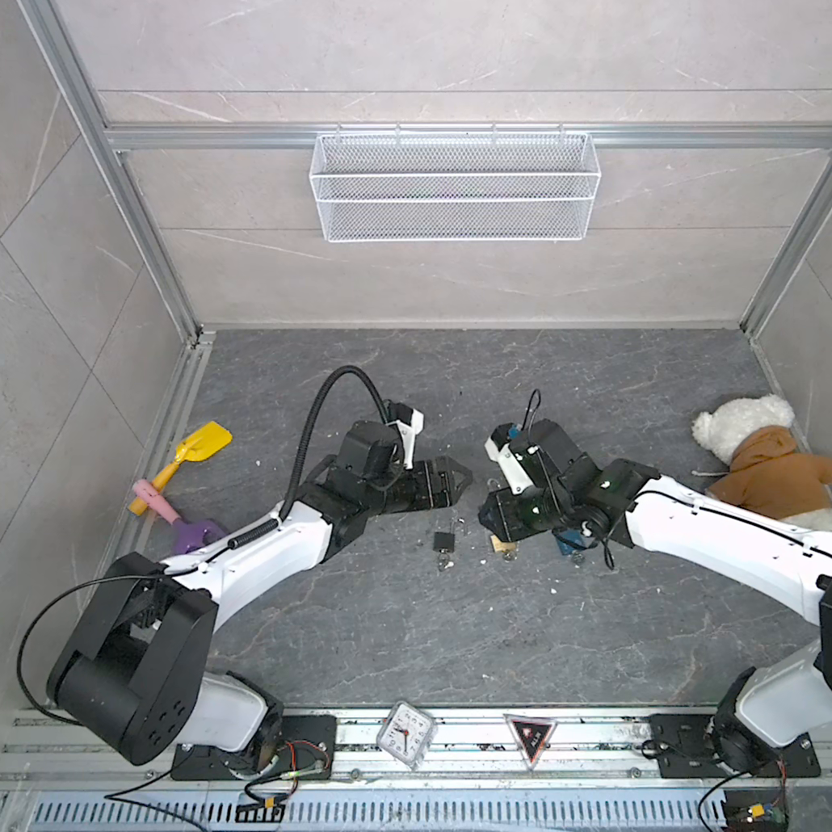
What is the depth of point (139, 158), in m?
0.981
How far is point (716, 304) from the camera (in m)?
1.241
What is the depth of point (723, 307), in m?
1.243
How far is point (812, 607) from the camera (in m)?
0.462
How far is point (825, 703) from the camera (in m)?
0.527
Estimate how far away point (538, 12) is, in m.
0.809
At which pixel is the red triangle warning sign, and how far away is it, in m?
(534, 732), 0.760 m
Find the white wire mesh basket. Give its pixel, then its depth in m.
(361, 196), 0.956 m
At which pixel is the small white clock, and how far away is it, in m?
(407, 733), 0.746 m
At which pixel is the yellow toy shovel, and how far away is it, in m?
(213, 436), 1.056 m
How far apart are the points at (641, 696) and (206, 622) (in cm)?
61.6
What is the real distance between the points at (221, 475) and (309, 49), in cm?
68.8
